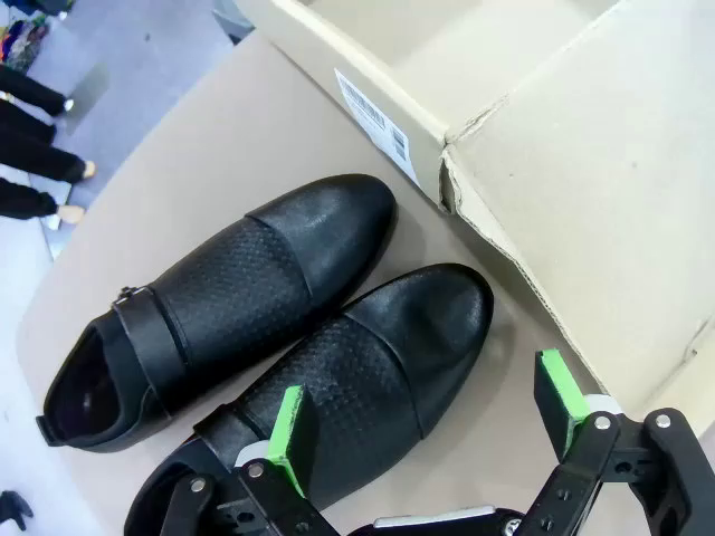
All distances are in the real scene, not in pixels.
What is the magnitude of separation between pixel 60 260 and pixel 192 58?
152.0cm

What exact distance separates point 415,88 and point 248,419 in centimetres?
22.7

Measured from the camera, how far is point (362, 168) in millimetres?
261

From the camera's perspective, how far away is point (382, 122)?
0.564 feet

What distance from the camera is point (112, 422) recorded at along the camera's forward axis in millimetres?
194

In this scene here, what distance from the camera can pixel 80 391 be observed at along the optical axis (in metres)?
0.202

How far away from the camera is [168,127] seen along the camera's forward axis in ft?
1.002

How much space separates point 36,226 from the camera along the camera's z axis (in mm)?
1633

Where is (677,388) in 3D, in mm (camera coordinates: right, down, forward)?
(204, 73, 197)

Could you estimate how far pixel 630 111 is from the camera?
123 millimetres

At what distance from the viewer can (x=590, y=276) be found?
0.150 m

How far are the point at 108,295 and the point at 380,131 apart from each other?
271mm

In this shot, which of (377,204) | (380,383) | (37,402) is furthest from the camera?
(37,402)

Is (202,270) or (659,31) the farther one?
(202,270)

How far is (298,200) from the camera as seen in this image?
23.2 centimetres

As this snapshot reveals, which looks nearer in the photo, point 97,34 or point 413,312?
point 413,312

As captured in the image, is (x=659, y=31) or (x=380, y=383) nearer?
(x=659, y=31)

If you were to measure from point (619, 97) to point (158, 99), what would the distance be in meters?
1.820

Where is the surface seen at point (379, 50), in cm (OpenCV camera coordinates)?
(1.3, -16.1, 26.1)

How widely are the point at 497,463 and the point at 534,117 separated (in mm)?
204

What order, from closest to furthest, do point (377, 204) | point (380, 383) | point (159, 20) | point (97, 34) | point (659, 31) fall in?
point (659, 31) < point (380, 383) < point (377, 204) < point (159, 20) < point (97, 34)

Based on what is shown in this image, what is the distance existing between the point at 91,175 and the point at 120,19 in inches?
39.08

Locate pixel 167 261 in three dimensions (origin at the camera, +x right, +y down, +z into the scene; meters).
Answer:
(-0.151, -0.010, 0.293)
